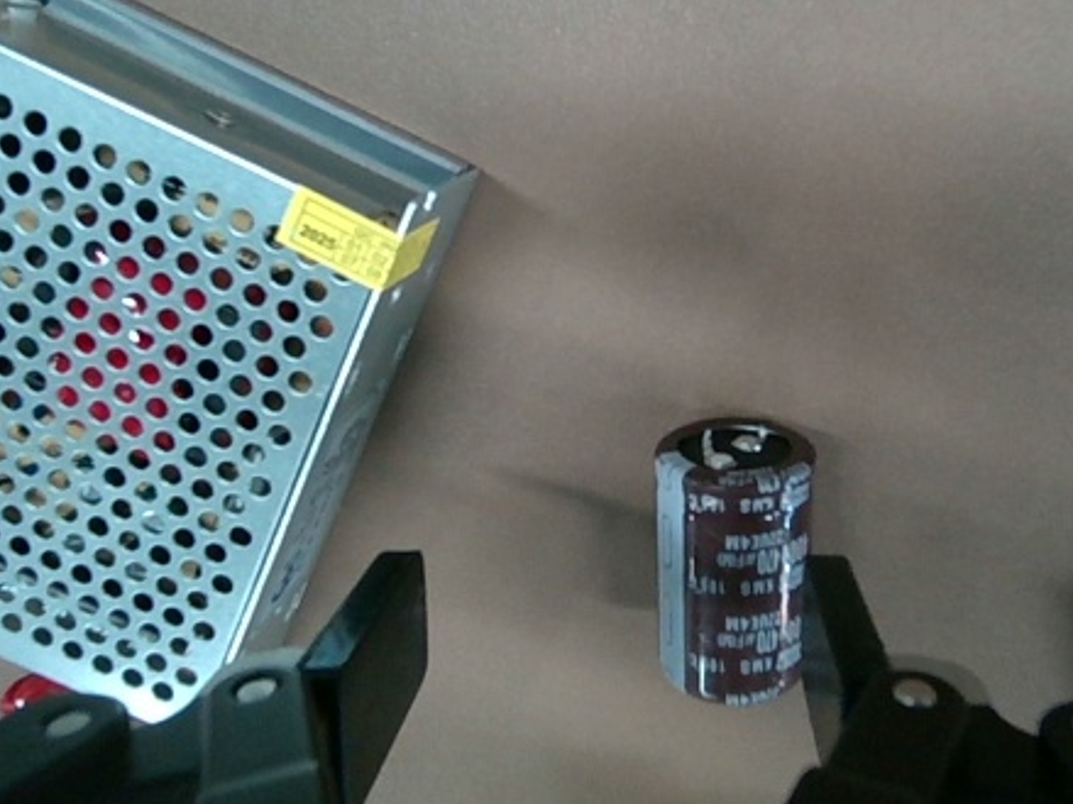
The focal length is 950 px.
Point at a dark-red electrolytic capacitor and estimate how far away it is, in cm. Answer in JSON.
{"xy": [736, 563], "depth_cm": 17.0}
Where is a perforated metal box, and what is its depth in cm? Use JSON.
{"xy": [125, 409], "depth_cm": 16.2}
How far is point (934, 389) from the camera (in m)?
0.188
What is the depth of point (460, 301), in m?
0.191
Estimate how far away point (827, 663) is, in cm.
13.0
